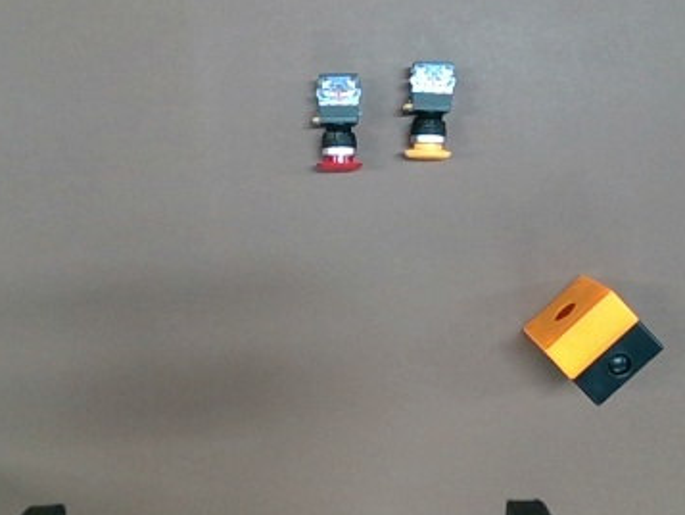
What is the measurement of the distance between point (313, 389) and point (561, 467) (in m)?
0.238

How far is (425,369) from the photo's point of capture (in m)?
0.666

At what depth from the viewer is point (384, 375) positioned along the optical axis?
667 millimetres

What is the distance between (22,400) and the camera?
666 millimetres

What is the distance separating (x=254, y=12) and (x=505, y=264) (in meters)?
0.304

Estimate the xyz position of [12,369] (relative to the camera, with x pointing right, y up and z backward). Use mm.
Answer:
(-296, -101, -662)

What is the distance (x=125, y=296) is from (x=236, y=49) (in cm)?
23.6

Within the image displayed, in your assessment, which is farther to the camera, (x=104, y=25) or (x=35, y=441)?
(x=35, y=441)

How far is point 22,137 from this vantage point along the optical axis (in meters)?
0.631

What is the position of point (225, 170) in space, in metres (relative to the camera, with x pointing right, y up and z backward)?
(-0.101, 0.075, -0.637)

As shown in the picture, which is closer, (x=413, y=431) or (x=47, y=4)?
(x=47, y=4)

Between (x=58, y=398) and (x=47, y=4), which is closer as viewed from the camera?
(x=47, y=4)

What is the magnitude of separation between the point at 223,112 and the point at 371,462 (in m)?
0.338

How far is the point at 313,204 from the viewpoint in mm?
642

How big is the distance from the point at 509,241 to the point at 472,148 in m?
0.087

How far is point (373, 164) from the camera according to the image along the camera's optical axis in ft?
2.091

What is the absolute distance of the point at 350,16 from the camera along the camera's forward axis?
2.026 ft

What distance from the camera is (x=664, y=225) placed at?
64.8 cm

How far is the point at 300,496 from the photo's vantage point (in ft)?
2.243

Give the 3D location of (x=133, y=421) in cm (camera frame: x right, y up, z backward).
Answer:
(-18.9, -14.8, -67.1)

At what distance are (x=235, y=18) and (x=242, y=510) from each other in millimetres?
438
